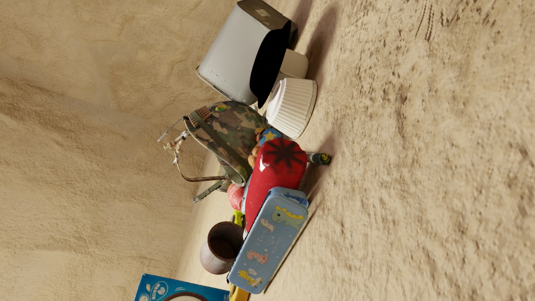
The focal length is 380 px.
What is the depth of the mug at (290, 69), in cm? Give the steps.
Edges: (288, 48), (274, 86)
Real size ≈ 8.3 cm
Apparent size = √((288 - 274)² + (86 - 48)²) = 40 px
Distance = focal length · real size / apparent size = 380 · 8.3 / 40 = 78.9 cm
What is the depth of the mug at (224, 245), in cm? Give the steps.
Edges: (233, 222), (209, 272)
Real size ≈ 12.6 cm
Apparent size = √((233 - 209)² + (272 - 222)²) = 55 px
Distance = focal length · real size / apparent size = 380 · 12.6 / 55 = 87.1 cm
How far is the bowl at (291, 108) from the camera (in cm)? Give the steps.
Edges: (312, 79), (288, 137)
Real size ≈ 11.5 cm
Apparent size = √((312 - 288)² + (137 - 79)²) = 63 px
Distance = focal length · real size / apparent size = 380 · 11.5 / 63 = 69.4 cm
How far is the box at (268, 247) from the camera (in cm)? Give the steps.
Edges: (295, 190), (244, 290)
Real size ≈ 16.9 cm
Apparent size = √((295 - 244)² + (290 - 190)²) = 112 px
Distance = focal length · real size / apparent size = 380 · 16.9 / 112 = 57.3 cm
